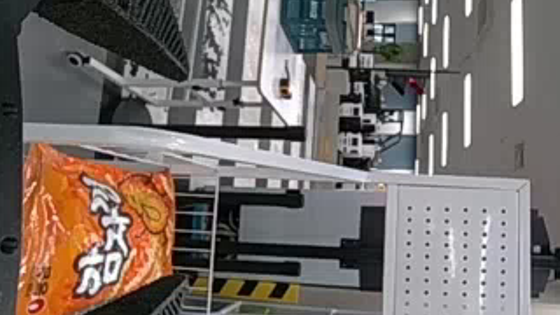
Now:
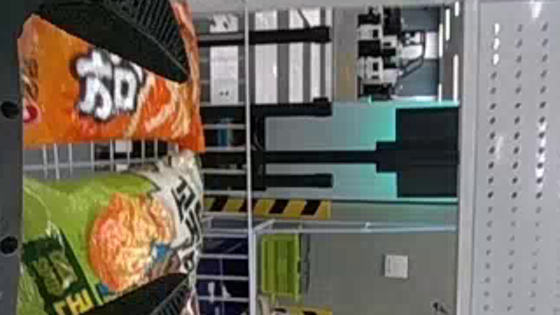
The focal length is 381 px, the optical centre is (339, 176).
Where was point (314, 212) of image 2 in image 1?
[282, 295]
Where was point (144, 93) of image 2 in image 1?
[126, 265]
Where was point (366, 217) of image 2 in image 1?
[333, 303]
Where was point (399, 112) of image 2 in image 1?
[364, 210]
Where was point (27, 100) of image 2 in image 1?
[38, 296]
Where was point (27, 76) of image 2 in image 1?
[41, 279]
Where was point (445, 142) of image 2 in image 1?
hidden
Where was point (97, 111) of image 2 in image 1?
[88, 290]
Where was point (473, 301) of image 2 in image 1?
out of view
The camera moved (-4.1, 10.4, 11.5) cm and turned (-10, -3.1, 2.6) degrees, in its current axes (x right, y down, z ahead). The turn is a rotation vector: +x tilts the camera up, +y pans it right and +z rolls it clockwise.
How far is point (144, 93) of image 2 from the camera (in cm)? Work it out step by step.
Same point in image 1: (126, 265)
Lens distortion: small
Corrected for the turn = (126, 265) rotated by (10, 3.1, -2.6) degrees = (160, 204)
Shift in y = 204 - 93 = 111 px
Pixels from centre = 204 - 176 = 28 px
Depth = (focal length * move down - pixels from centre * move ahead) / shift = (381 * 10.4 - 28 * 11.5) / 111 = (3962.4 - 322) / 111 = 3640.4 / 111 = 32.8 cm
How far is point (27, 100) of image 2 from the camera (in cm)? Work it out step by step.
Same point in image 1: (38, 296)
Lens distortion: small
Corrected for the turn = (38, 296) rotated by (10, 3.1, -2.6) degrees = (85, 235)
Shift in y = 235 - 100 = 135 px
Pixels from centre = 235 - 176 = 59 px
Depth = (focal length * move down - pixels from centre * move ahead) / shift = (381 * 10.4 - 59 * 11.5) / 135 = (3962.4 - 678.5) / 135 = 3283.9 / 135 = 24.3 cm
